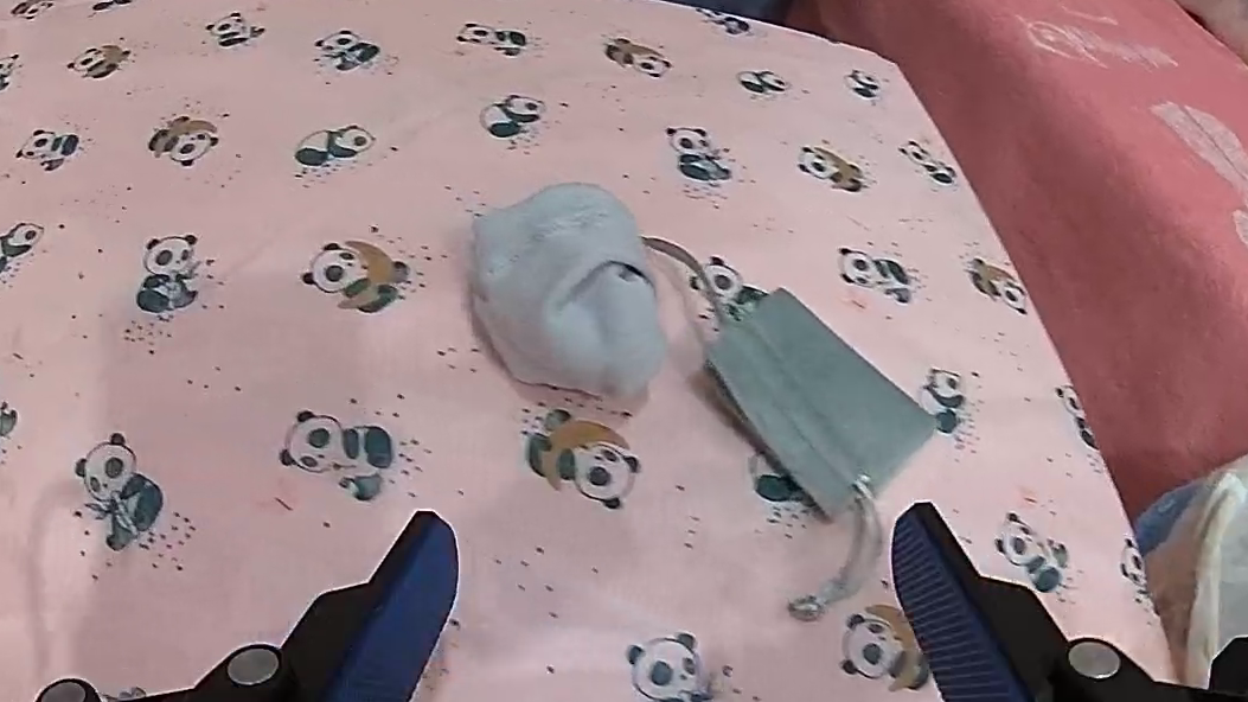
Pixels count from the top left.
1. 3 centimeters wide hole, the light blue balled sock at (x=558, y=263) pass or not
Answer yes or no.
no
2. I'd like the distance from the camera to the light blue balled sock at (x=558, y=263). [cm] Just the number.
20.6
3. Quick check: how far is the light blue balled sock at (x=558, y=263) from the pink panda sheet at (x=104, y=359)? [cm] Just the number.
16.0
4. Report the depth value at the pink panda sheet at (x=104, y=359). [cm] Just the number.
19.0
